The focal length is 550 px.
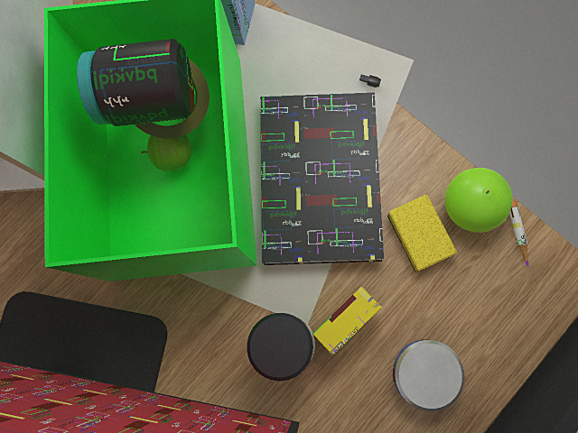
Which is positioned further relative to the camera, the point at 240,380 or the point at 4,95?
the point at 240,380

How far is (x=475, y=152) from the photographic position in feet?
4.51

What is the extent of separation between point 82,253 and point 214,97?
0.929ft

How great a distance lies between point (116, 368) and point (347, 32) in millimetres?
1084

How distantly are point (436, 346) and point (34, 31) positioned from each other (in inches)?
25.46

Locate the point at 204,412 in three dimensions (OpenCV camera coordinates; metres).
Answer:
(-0.087, 0.202, 0.571)

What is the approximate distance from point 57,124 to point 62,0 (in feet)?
0.91

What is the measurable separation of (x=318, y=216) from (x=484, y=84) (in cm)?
90.5

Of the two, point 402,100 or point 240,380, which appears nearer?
point 240,380

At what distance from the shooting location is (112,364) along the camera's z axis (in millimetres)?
718

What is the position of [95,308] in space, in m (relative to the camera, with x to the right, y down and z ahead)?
(-0.253, 0.121, 0.735)

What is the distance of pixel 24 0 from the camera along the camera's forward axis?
0.70 metres

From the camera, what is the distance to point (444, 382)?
661mm

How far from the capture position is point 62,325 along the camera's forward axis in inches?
28.87

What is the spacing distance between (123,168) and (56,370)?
0.916 ft

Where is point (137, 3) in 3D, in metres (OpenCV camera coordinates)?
(-0.174, -0.246, 0.643)

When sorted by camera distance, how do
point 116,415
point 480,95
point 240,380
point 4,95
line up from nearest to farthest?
point 116,415 < point 4,95 < point 240,380 < point 480,95

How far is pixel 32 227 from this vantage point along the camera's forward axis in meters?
0.77

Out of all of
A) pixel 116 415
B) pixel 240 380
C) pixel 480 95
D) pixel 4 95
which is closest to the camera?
pixel 116 415

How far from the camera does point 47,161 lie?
1.991ft

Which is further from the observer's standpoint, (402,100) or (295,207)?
(402,100)

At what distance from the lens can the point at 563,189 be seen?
1.34 m

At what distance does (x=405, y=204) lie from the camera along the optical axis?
2.361 feet
